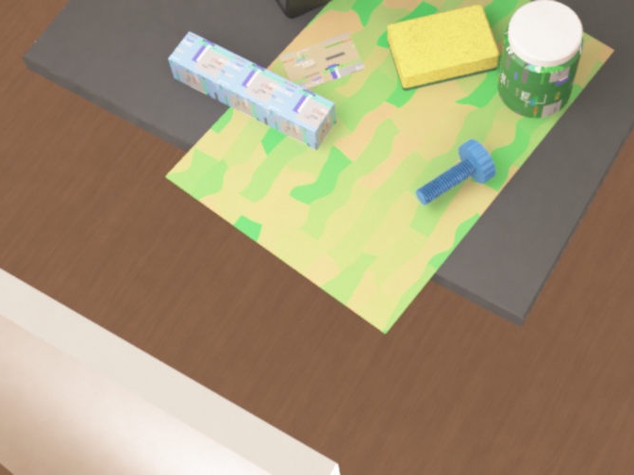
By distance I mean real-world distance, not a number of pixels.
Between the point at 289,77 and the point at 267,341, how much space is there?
958 millimetres

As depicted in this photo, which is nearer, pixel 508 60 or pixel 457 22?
pixel 508 60

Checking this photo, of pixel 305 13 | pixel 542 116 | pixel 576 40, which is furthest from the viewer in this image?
pixel 305 13

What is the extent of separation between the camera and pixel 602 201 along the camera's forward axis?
2315 mm

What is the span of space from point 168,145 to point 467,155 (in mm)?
1257

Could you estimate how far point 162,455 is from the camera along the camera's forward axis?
2.340ft

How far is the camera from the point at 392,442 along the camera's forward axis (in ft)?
7.003

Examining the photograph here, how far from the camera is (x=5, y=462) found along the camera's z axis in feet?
5.847

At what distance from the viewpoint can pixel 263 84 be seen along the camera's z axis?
130.4cm

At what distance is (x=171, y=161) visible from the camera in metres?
2.409

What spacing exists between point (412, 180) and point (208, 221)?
110.4 centimetres

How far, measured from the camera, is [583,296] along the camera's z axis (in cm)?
223.2

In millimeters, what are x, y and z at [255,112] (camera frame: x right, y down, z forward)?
(-69, -140, 1319)

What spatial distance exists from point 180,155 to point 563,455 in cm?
96.6

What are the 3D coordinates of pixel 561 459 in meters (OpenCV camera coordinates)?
(0.440, 0.400, 2.103)

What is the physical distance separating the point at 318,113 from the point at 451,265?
22.1cm

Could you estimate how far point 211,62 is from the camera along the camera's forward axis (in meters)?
1.320

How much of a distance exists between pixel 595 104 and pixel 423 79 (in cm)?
19.7

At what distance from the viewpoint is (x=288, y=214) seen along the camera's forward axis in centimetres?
128.1

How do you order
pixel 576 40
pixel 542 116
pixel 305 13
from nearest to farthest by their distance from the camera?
1. pixel 576 40
2. pixel 542 116
3. pixel 305 13

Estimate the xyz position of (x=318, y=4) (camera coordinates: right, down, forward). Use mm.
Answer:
(2, -275, 1387)

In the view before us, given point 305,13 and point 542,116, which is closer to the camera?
point 542,116
